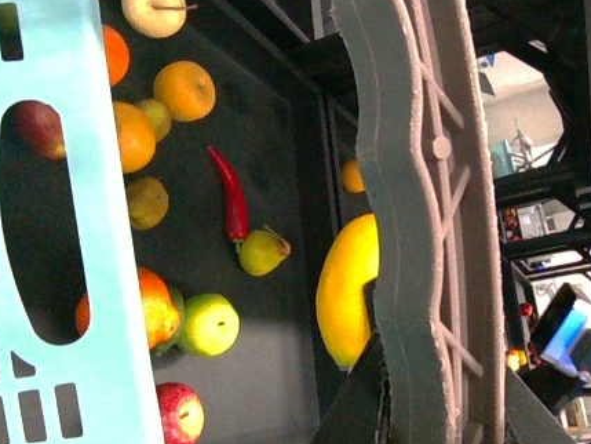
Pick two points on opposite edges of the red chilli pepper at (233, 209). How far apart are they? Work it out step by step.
Real size ≈ 13.5 cm
Edges: (222, 156), (241, 241)
Apparent size = √((241 - 222)² + (241 - 156)²) = 87 px
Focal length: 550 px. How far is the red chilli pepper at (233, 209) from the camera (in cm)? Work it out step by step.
Distance from the camera = focal length × real size / apparent size = 550 × 13.5 / 87 = 85.3 cm
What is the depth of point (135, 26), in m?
0.716
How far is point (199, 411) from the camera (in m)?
0.611
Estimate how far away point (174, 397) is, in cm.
59.4
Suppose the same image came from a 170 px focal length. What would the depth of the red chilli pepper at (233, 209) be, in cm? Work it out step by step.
Distance from the camera = focal length × real size / apparent size = 170 × 13.5 / 87 = 26.4 cm
